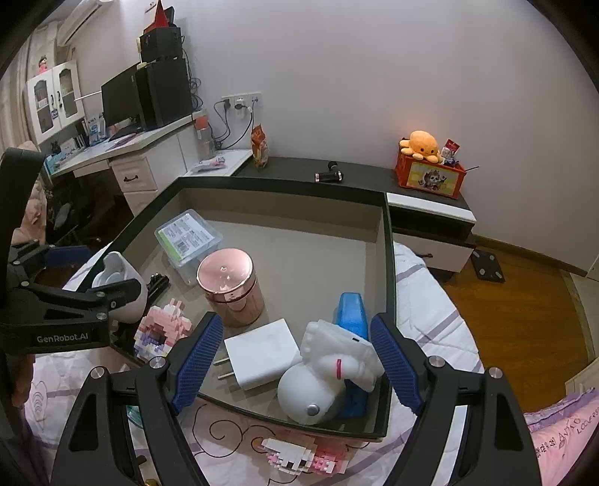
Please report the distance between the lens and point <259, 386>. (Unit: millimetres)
about 153 mm
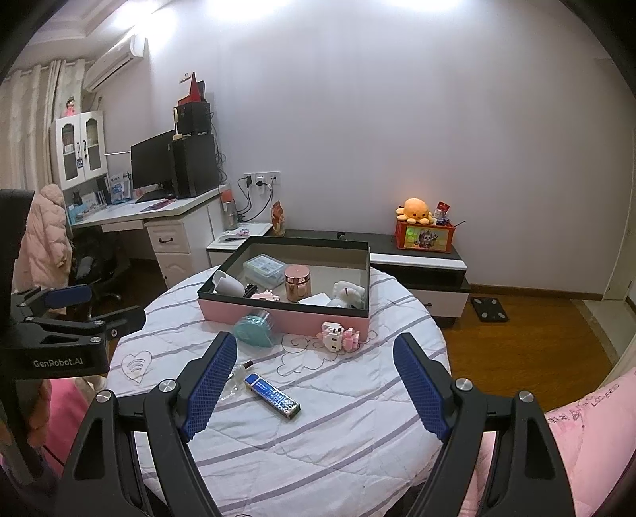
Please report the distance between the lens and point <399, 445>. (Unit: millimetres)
about 204 mm
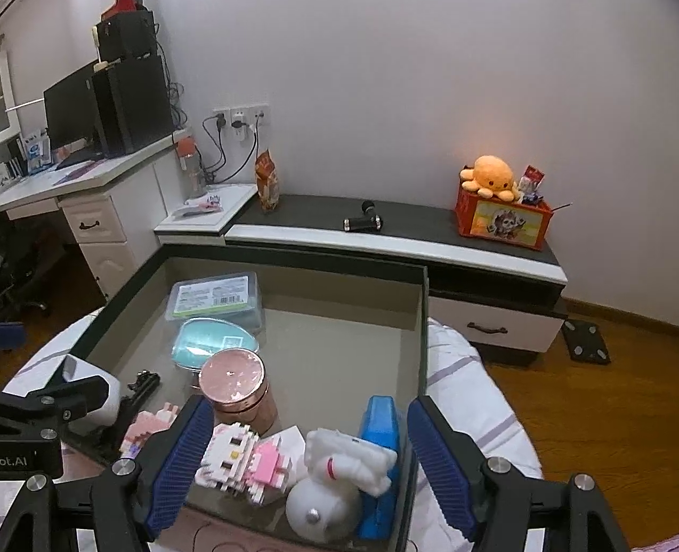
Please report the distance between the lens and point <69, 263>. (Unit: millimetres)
about 1723 mm
